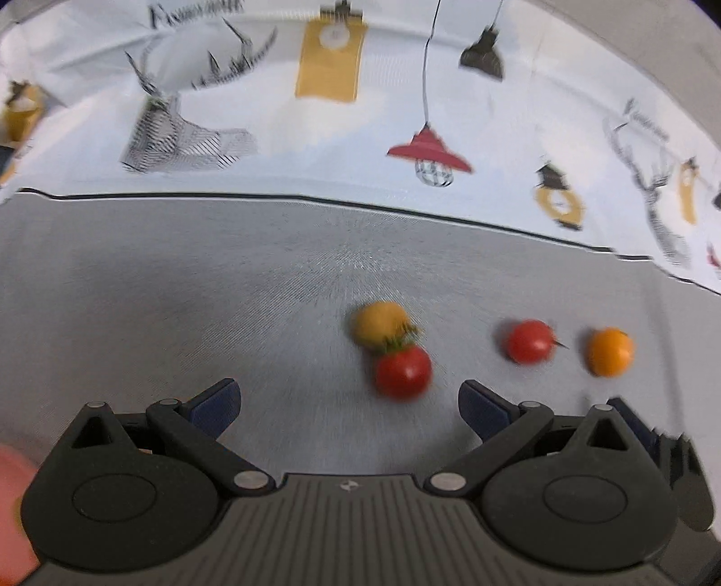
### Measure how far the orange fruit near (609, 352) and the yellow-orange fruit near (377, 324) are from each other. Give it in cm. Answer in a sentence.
That's roughly 17.7 cm.

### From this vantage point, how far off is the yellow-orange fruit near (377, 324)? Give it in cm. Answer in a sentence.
Its depth is about 17.6 cm.

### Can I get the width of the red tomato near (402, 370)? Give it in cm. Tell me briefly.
Just about 3.1 cm.

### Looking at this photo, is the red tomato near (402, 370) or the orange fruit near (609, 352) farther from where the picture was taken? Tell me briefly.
Looks like the orange fruit.

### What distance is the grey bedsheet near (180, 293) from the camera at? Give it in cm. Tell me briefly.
18.5 cm.

